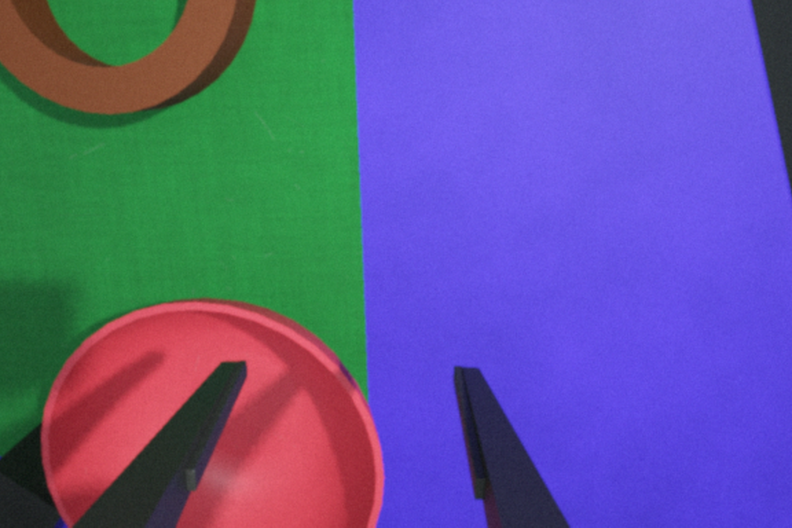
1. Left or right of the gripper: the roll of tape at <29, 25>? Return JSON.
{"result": "left"}
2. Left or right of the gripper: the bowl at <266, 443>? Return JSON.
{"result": "left"}
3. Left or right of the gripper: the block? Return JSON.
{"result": "left"}
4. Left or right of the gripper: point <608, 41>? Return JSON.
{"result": "right"}
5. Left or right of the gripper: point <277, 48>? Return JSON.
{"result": "left"}
